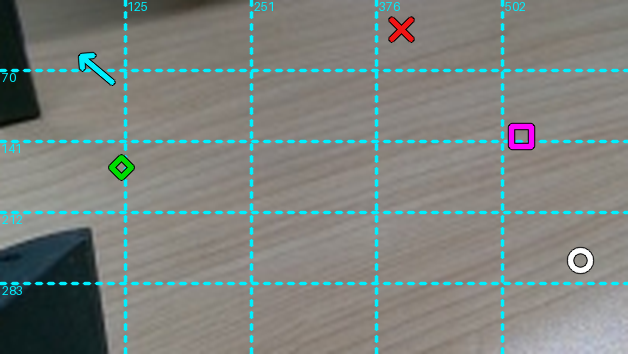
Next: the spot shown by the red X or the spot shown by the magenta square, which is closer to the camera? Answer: The spot shown by the magenta square.
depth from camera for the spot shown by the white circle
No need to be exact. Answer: 20 cm.
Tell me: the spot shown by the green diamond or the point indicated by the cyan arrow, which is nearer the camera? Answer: The spot shown by the green diamond.
